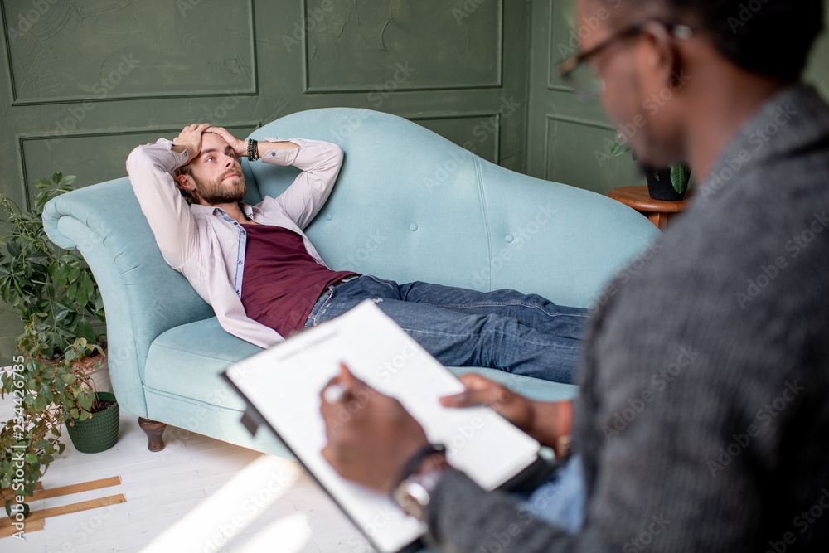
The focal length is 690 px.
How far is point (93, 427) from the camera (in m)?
2.06
